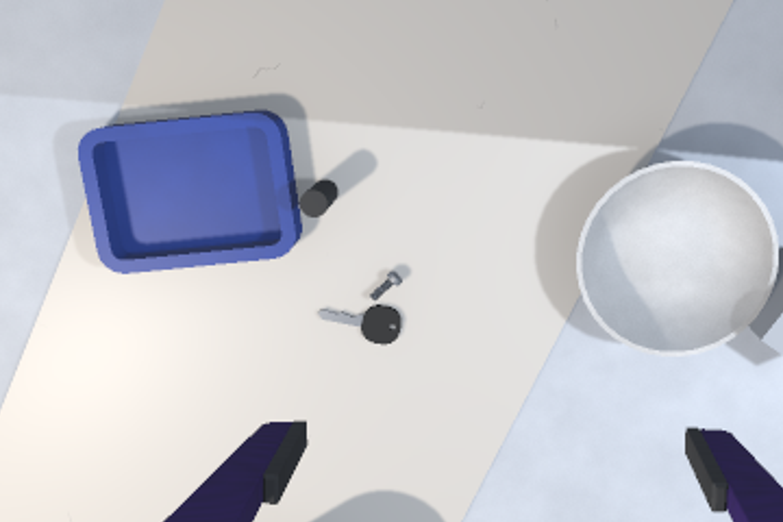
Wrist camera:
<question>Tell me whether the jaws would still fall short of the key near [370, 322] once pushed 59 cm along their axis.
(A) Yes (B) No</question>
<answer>(B) No</answer>
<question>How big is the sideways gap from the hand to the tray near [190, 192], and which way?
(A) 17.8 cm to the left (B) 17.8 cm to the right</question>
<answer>(A) 17.8 cm to the left</answer>
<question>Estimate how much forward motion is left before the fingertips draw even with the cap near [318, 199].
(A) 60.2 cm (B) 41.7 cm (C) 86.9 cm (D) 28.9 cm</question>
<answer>(D) 28.9 cm</answer>
